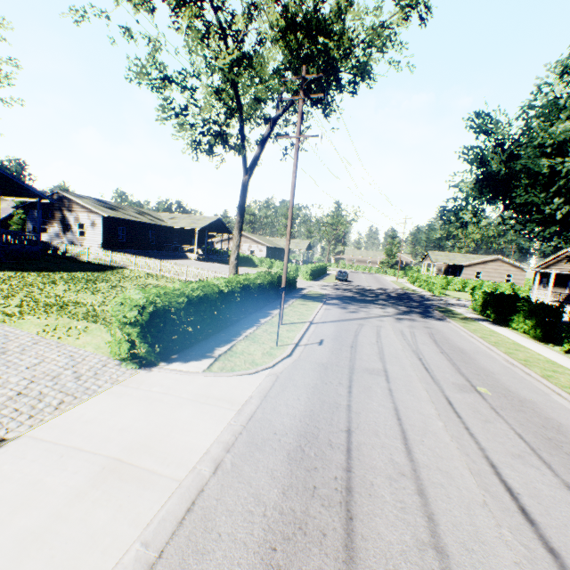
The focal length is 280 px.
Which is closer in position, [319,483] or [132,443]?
[319,483]

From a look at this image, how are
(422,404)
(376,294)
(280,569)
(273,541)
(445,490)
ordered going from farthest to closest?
1. (376,294)
2. (422,404)
3. (445,490)
4. (273,541)
5. (280,569)

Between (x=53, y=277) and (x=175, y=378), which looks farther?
(x=53, y=277)

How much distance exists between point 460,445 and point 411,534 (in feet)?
9.44

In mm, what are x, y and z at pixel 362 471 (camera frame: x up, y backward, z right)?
(-3284, -5016, 1356)

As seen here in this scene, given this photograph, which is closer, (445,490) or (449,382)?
(445,490)

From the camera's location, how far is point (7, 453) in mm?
4672

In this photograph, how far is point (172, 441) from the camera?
17.3 feet

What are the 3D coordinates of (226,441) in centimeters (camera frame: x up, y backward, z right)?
(-298, -544, -111)

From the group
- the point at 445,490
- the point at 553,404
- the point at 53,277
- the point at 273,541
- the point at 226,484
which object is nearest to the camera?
the point at 273,541

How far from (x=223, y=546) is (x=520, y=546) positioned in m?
4.05

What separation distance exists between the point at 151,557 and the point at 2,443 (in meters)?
3.70

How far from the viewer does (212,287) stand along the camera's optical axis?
38.0 feet

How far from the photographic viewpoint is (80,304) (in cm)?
1340

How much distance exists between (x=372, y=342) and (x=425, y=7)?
59.6 feet

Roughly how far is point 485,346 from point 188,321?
46.4 ft

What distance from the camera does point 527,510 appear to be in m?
4.52

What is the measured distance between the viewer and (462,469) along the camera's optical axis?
5.31m

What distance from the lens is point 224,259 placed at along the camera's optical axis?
149 feet

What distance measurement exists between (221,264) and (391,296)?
22.5m

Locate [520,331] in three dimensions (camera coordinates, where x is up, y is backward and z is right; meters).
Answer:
(-3.00, -18.28, 15.11)

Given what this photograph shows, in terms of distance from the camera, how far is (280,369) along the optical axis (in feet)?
29.7

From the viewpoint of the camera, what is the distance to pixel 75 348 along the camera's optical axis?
863cm
